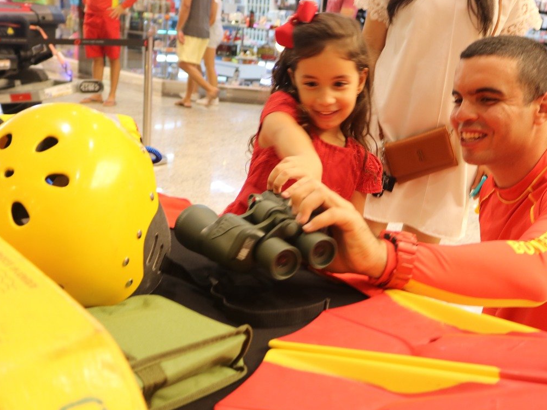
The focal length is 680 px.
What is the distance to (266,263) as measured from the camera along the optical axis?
1068 millimetres

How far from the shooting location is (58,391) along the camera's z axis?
1.78ft

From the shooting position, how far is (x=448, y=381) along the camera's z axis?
2.82 feet

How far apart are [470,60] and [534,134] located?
0.21 m

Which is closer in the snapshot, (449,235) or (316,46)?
(316,46)

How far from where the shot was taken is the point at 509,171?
59.3 inches

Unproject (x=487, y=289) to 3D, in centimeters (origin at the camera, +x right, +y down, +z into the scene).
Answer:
(36, 14, 112)

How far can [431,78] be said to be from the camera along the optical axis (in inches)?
84.0

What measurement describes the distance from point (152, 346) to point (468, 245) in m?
0.59

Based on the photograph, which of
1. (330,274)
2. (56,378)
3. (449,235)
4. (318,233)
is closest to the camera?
(56,378)

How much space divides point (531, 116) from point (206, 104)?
7109mm

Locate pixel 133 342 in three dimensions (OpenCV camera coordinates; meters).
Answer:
(-0.18, 0.17, 0.87)

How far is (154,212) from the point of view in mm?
1182

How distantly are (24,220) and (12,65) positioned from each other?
4430 mm

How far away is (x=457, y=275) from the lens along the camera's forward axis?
1141 millimetres

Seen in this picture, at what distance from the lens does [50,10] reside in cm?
543

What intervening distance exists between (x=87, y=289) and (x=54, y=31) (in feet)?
16.2

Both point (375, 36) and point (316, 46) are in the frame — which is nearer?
point (316, 46)

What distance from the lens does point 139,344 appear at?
859mm

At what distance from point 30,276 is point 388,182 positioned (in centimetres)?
164

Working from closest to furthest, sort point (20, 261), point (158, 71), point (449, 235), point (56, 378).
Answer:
point (56, 378), point (20, 261), point (449, 235), point (158, 71)

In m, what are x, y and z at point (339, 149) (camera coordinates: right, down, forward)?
(0.18, -0.15, 1.81)

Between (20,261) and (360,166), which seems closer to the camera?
(20,261)
